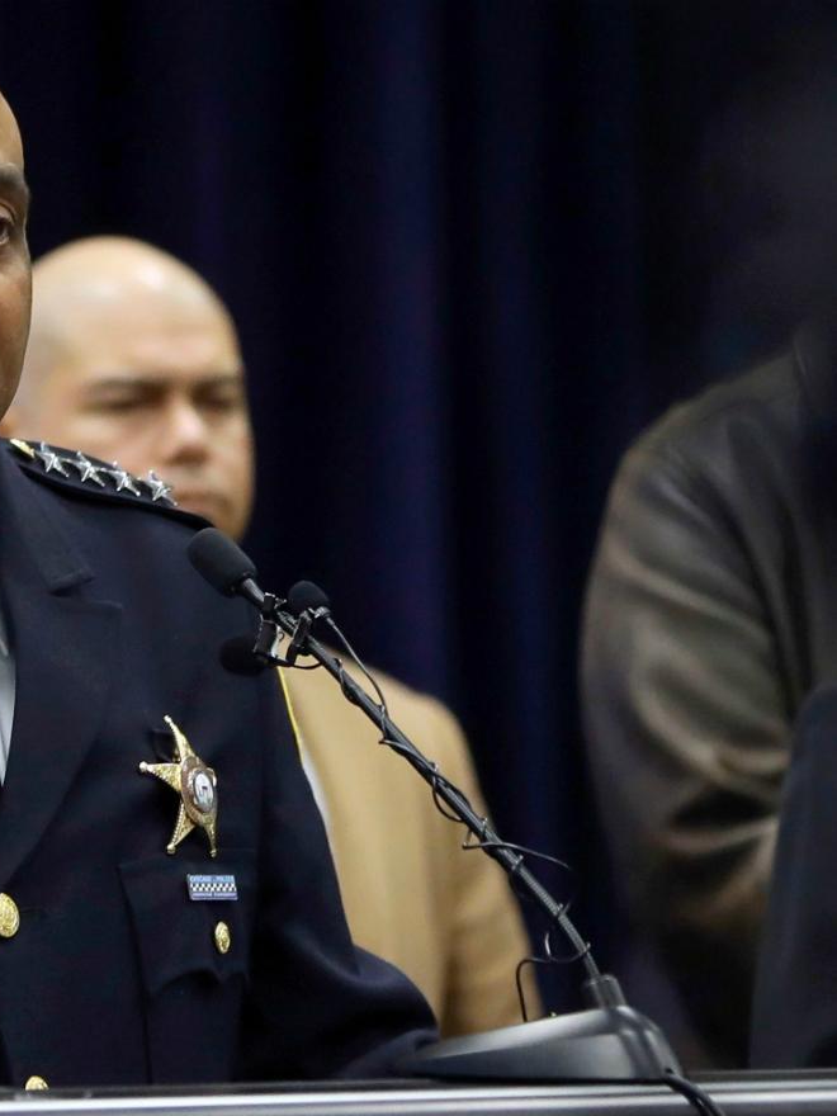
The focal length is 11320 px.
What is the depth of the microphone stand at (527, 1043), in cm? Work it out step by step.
Edges: (247, 585), (626, 1081)
Actual size parallel to the image plane ≈ 27.9 cm
Size in pixels = √((626 − 247)² + (1081 − 585)²) = 624 px
Depth = focal length × actual size / size in pixels = 11320 × 27.9 / 624 = 506.1 cm
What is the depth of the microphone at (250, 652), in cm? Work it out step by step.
Edges: (219, 659), (281, 660)
Actual size parallel to the image plane ≈ 2.9 cm
Size in pixels = √((281 − 219)² + (660 − 659)²) = 62 px
Depth = focal length × actual size / size in pixels = 11320 × 2.9 / 62 = 529.5 cm
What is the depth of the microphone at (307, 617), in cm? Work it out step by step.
Edges: (307, 581), (307, 655)
Actual size parallel to the image plane ≈ 3.4 cm
Size in pixels = 655 − 581 = 74 px
Depth = focal length × actual size / size in pixels = 11320 × 3.4 / 74 = 520.1 cm
